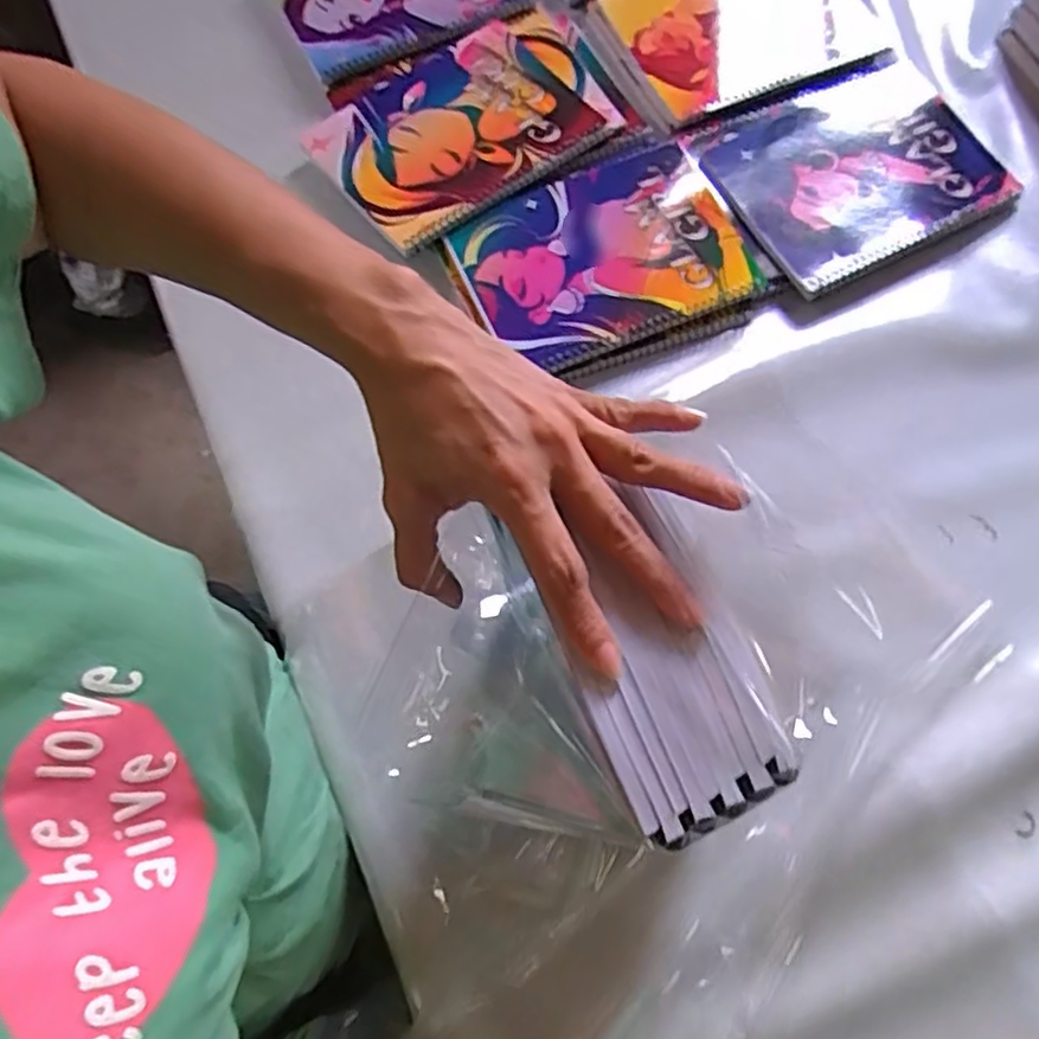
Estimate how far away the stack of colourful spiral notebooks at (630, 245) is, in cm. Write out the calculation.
Edges: (473, 314), (730, 210)
Physical size ≈ 20.4 cm
Size in the image = √((730 - 473)² + (314 - 210)²) = 277 px
Focal length ≈ 770 px
Depth = focal length · physical size / size in the image = 770 · 20.4 / 277 = 56.7 cm
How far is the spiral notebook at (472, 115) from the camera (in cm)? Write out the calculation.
Edges: (343, 195), (593, 56)
Physical size ≈ 22.4 cm
Size in the image = √((593 - 343)² + (195 - 56)²) = 286 px
Depth = focal length · physical size / size in the image = 770 · 22.4 / 286 = 60.3 cm
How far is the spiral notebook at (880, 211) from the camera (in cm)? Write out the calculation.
Edges: (747, 232), (967, 127)
Physical size ≈ 18.7 cm
Size in the image = √((967 - 747)² + (232 - 127)²) = 244 px
Depth = focal length · physical size / size in the image = 770 · 18.7 / 244 = 59.0 cm
